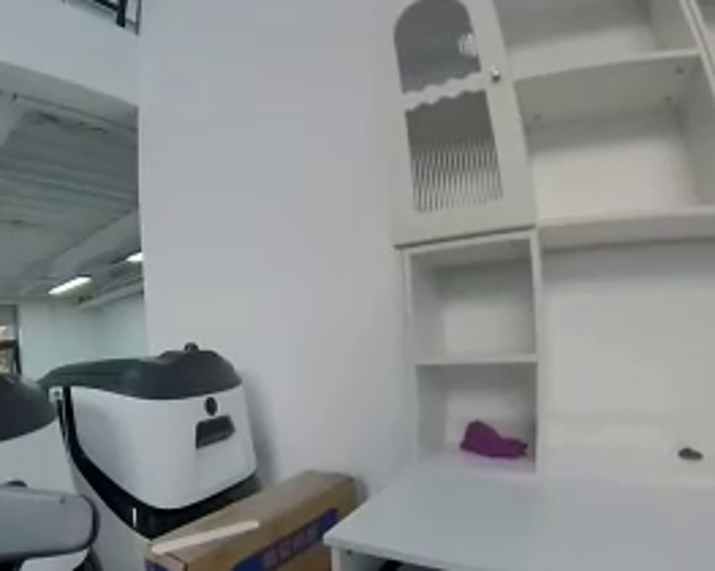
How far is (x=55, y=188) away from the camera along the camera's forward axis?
9.182ft

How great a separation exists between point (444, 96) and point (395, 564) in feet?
3.26

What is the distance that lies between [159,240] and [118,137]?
1.22 meters

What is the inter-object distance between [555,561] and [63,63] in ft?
7.88

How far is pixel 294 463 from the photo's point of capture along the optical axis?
127.4 centimetres

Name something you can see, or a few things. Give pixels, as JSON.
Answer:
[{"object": "table", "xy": [683, 526]}]

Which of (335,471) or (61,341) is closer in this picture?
(335,471)

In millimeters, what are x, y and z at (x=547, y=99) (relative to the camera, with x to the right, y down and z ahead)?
(430, -431, 901)

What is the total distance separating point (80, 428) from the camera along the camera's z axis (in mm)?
868

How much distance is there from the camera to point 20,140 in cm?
209.4

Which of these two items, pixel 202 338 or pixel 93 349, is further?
pixel 93 349

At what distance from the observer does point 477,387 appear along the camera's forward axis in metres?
1.04

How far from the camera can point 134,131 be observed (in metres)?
2.29

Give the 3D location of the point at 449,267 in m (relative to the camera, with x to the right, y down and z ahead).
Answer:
(0.245, -0.050, 1.103)

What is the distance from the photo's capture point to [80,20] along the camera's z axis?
1660mm

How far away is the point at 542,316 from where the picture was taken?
0.77 meters

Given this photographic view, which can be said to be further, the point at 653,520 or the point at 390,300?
the point at 390,300

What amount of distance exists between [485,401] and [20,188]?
11.515 feet
